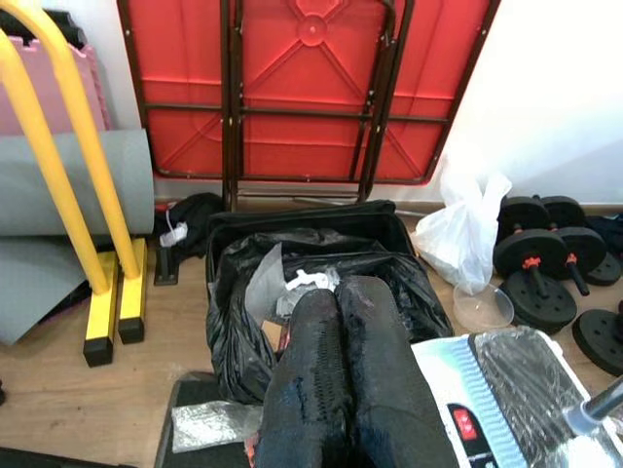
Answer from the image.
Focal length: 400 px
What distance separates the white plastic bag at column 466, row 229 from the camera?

Approximately 120.6 centimetres

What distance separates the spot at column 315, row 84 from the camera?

Approximately 101.9 centimetres

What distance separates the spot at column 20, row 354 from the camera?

Approximately 93.0 centimetres

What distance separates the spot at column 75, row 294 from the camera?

Approximately 104.6 centimetres

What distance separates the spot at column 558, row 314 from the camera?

Approximately 112.3 centimetres

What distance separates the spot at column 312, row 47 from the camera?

Approximately 95.6 centimetres

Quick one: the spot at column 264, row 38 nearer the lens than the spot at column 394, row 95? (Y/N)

Y

